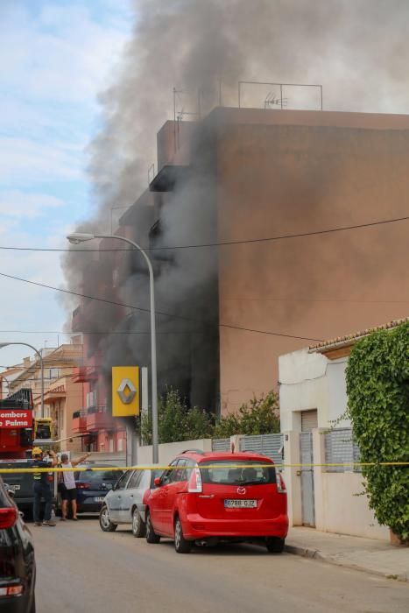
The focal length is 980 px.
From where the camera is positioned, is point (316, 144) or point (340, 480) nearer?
point (340, 480)

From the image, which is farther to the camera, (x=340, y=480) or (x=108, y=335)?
(x=108, y=335)

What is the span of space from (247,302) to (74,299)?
1321 cm

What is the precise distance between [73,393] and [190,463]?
2417 inches

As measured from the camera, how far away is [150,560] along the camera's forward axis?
13.2 metres

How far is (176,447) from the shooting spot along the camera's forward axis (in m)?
30.2

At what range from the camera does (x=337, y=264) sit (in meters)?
36.5

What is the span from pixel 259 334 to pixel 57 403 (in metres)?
46.6

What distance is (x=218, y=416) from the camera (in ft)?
112

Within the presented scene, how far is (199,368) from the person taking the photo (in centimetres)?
3788

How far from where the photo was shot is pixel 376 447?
1420cm

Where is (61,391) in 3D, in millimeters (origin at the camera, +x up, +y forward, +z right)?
(-6480, 74625, -10834)

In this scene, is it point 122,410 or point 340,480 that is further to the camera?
point 122,410

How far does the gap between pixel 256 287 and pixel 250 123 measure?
5932 millimetres

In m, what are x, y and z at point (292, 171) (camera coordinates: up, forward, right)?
(4.95, 35.94, 3.20)

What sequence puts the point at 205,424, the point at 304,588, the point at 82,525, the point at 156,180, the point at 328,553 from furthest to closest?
1. the point at 156,180
2. the point at 205,424
3. the point at 82,525
4. the point at 328,553
5. the point at 304,588

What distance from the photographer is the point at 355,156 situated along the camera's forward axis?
36.4 meters

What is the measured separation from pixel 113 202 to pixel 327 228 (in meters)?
11.1

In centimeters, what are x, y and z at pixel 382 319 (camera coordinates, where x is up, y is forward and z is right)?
(-47, 3634, 657)

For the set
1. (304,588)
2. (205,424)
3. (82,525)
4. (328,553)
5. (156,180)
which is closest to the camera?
(304,588)

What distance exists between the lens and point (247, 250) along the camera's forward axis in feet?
117

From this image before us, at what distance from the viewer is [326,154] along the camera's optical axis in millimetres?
36125

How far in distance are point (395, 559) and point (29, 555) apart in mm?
7317
